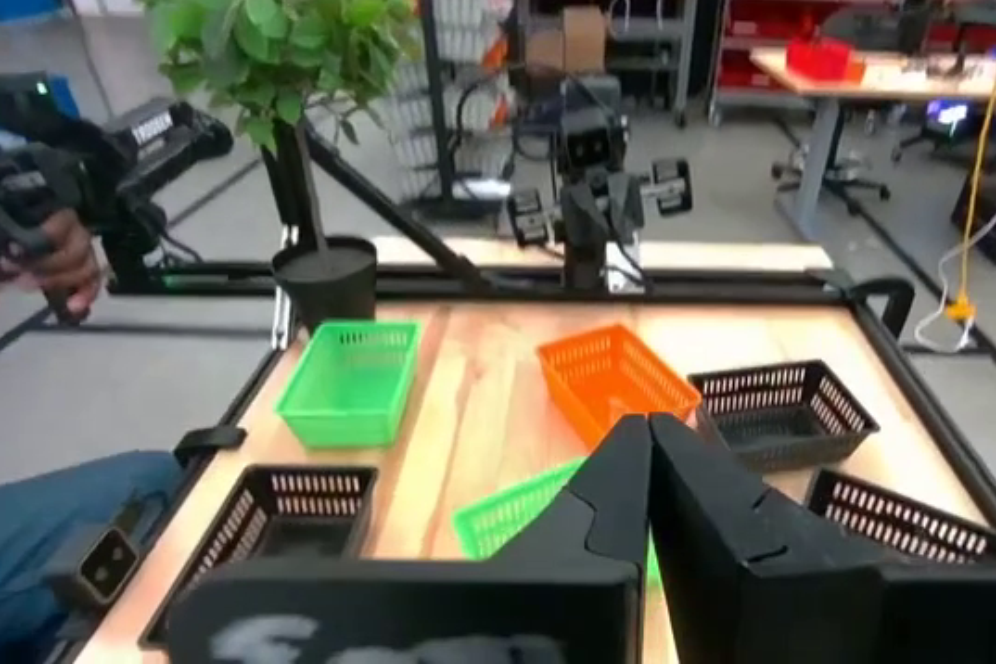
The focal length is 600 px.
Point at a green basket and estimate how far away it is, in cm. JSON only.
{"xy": [371, 386], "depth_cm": 65.6}
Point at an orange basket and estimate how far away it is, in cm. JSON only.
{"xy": [607, 375], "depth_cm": 67.7}
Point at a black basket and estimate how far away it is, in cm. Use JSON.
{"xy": [783, 414], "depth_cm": 63.5}
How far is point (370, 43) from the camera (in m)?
0.55
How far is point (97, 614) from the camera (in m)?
0.44
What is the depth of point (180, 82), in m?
0.53
